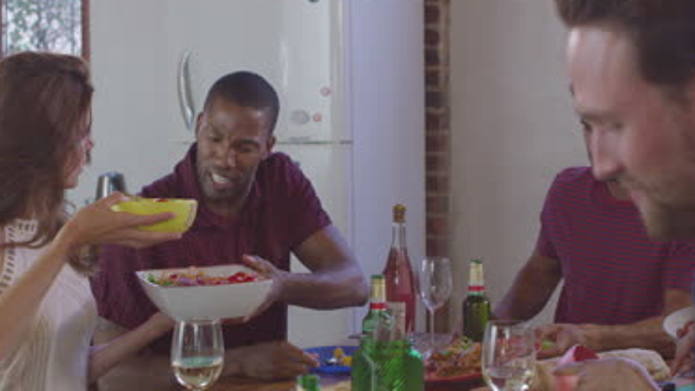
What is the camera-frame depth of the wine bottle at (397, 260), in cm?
257.6
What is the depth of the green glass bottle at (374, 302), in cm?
192.1
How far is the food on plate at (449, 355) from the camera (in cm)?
212.9
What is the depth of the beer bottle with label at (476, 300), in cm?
239.6
